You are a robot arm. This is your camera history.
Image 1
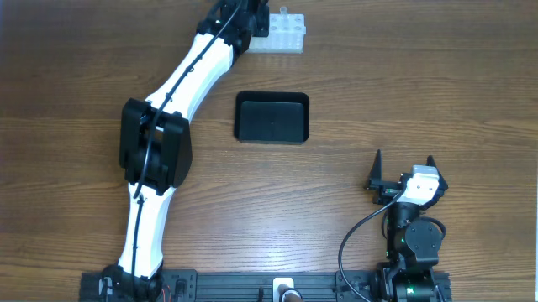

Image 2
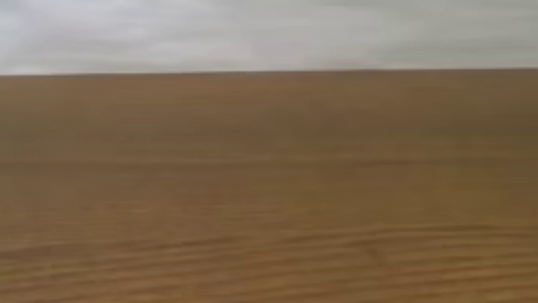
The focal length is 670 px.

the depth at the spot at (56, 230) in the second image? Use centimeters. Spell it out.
forty-one centimetres
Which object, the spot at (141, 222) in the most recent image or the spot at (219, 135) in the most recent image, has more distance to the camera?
the spot at (219, 135) in the most recent image
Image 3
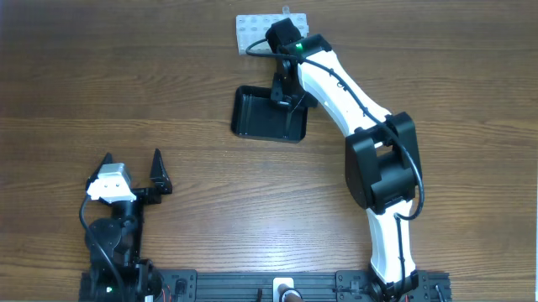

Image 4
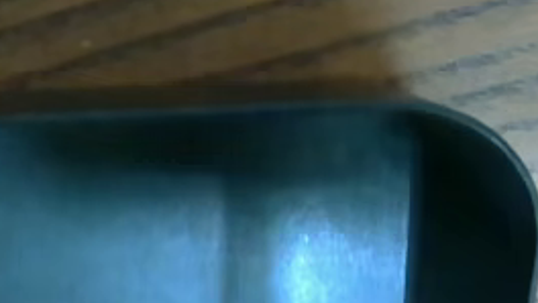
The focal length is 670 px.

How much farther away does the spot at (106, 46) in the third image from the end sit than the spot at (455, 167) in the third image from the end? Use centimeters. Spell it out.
eleven centimetres
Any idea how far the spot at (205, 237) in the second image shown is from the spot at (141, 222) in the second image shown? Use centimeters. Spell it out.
four centimetres
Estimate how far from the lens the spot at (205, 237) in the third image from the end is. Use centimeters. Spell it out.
forty-one centimetres
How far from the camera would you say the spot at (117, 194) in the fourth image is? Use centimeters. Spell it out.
fourteen centimetres
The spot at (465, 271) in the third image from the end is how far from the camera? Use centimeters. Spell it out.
forty centimetres
